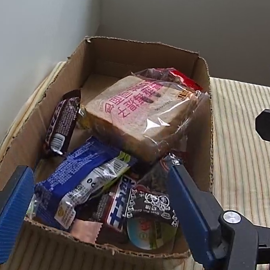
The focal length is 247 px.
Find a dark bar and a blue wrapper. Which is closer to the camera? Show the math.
Dark bar: pixel (63, 127), depth ≈ 24.3 cm
Blue wrapper: pixel (77, 171), depth ≈ 21.5 cm
Compare the depths: 21.5 < 24.3
Closer: blue wrapper
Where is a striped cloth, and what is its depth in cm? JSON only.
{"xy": [265, 179], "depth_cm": 23.4}
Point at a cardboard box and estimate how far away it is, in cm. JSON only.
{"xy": [203, 115], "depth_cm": 24.3}
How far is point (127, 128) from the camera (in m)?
0.224
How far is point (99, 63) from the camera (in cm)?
35.5
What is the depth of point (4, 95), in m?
0.262
